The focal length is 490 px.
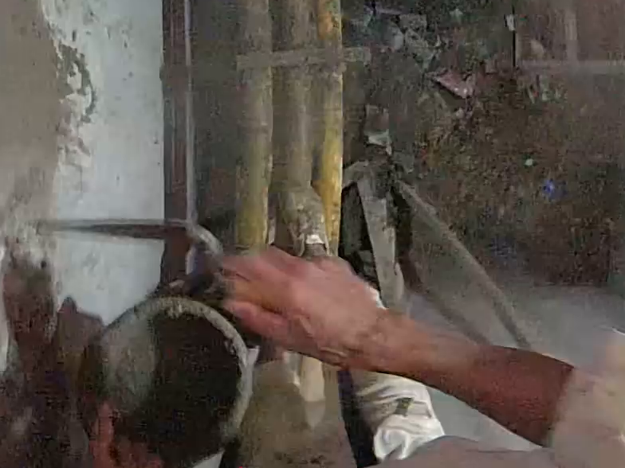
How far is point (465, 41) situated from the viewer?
2.92 meters

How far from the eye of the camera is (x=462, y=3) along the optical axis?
9.540ft

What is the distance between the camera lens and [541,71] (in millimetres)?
3104

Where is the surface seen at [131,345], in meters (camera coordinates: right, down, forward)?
(-0.250, 0.161, 0.649)

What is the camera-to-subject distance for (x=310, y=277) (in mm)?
392

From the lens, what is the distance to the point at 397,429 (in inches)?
21.37

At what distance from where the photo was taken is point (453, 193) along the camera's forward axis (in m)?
3.08

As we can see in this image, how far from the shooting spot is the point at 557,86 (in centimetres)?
312.0

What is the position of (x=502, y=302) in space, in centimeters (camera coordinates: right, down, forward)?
(82.2, 27.7, 194.8)

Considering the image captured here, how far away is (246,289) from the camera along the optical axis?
0.41 metres

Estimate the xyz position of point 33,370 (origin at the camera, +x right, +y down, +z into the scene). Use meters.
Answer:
(-0.387, 0.206, 0.602)

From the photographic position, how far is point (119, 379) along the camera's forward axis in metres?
0.67
